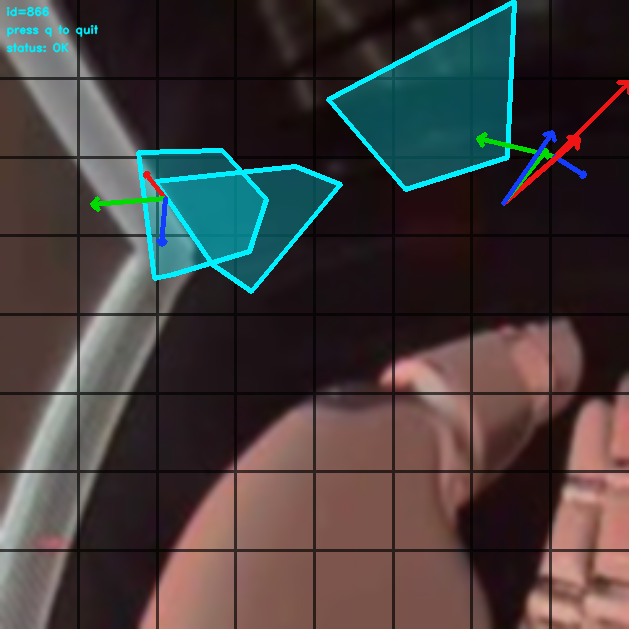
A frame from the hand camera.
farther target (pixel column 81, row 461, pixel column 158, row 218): Pixel column 158, row 218.
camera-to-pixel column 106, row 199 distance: 1.59 m.
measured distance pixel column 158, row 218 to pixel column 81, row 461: 0.76 m.
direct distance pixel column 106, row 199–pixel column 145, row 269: 0.26 m.
